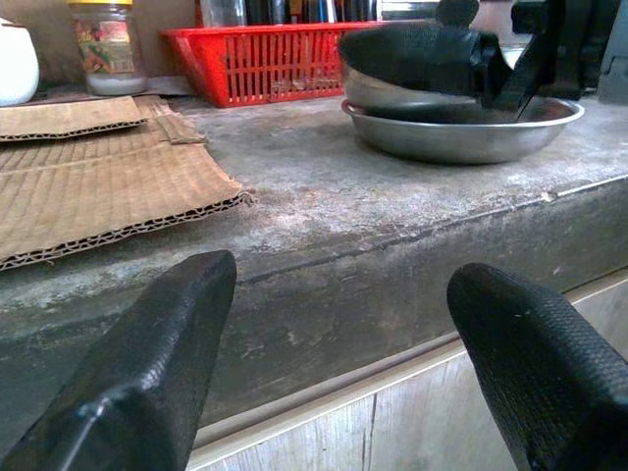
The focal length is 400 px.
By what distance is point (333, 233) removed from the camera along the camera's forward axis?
175mm

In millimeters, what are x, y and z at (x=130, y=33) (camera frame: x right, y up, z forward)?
(-231, 249, 493)

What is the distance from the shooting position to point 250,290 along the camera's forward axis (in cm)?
15.3

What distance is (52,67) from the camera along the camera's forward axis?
0.535 meters

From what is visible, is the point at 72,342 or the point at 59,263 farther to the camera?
the point at 59,263

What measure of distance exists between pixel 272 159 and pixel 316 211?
0.093 meters

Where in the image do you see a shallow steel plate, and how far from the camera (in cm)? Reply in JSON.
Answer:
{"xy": [462, 138], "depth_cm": 22.6}

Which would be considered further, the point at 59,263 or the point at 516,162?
the point at 516,162

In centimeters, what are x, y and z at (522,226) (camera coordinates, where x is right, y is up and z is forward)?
(10.8, 0.4, 20.8)

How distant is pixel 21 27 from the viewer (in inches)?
17.52

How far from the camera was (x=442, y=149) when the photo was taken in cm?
23.7

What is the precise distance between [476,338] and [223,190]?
140 mm

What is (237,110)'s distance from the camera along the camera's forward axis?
17.20 inches

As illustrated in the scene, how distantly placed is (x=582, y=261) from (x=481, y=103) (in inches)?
4.76

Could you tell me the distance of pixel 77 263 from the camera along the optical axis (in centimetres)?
15.3

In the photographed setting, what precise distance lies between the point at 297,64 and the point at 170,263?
0.370m

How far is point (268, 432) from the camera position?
7.68 inches

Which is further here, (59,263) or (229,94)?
(229,94)
